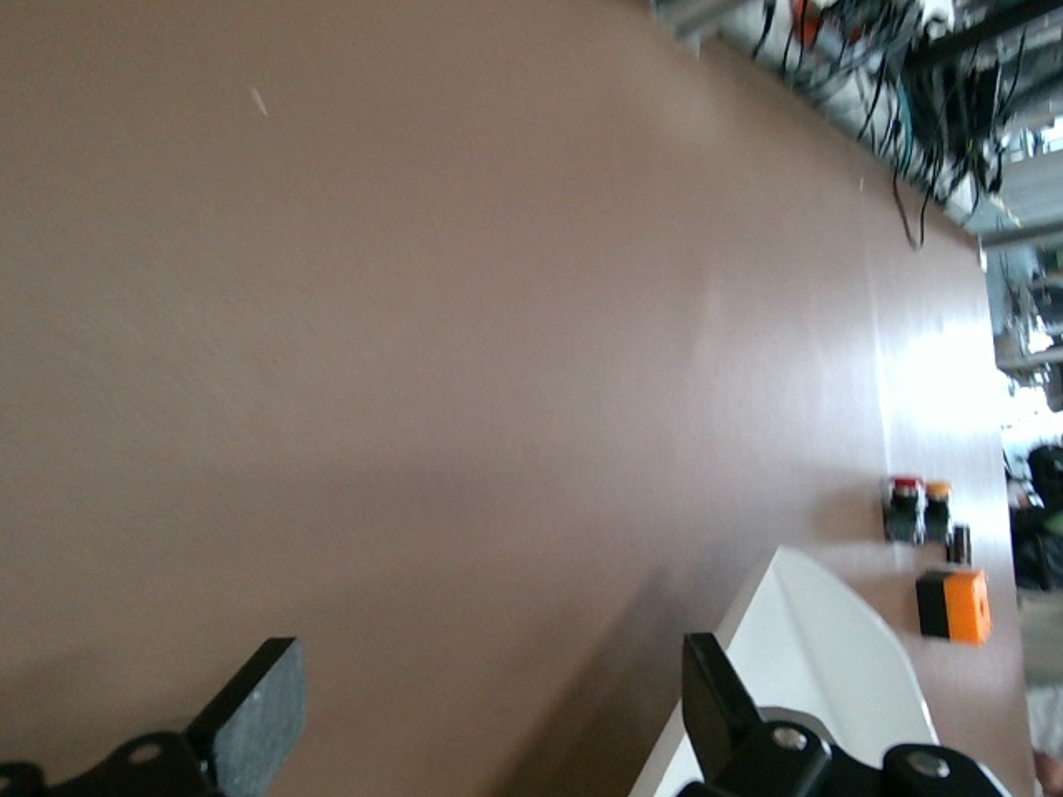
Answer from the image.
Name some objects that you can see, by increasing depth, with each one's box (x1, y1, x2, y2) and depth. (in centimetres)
1. white plastic container: [629, 546, 938, 797]; 40.7 cm
2. orange and black box: [917, 570, 992, 646]; 80.6 cm

